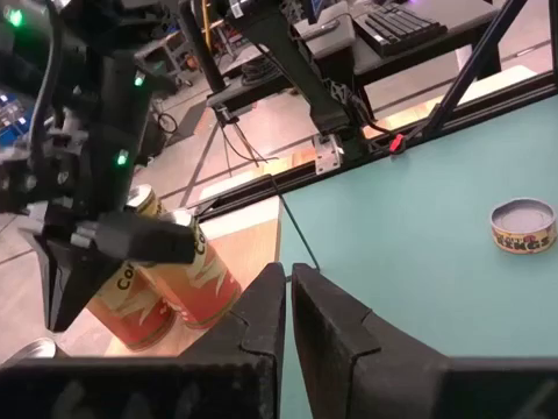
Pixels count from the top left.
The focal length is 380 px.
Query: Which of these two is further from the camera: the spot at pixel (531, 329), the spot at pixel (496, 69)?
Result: The more distant is the spot at pixel (496, 69).
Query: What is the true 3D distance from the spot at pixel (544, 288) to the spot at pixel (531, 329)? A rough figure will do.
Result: About 5 centimetres.
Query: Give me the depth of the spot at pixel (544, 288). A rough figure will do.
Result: 41 centimetres.
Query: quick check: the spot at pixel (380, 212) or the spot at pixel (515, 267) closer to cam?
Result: The spot at pixel (515, 267) sits closer.
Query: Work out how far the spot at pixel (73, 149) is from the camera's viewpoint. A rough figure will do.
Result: 24 centimetres or so.
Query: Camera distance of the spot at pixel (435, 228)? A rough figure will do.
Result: Estimated at 54 centimetres.
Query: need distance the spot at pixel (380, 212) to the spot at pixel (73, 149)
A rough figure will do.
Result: Around 48 centimetres, point to point.
